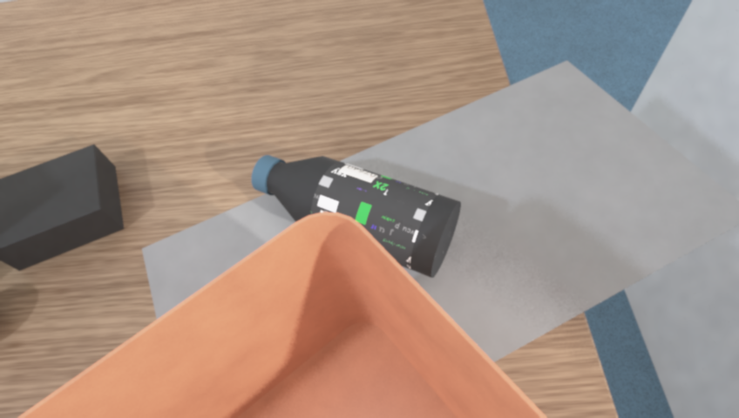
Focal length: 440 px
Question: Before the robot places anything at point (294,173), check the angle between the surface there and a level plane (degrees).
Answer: Approximately 28 deg.

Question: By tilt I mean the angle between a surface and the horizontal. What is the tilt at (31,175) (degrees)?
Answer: Approximately 0 deg.

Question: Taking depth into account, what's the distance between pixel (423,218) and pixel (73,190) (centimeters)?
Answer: Approximately 28.6 centimetres.

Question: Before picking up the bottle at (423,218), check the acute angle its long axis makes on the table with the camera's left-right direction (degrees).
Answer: Approximately 26 deg.

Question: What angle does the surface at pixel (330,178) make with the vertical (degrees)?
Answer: Approximately 89 deg.

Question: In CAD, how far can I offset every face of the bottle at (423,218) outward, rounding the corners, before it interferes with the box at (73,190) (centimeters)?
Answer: Approximately 12.0 centimetres.

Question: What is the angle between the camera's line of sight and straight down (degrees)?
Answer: Approximately 33 deg.

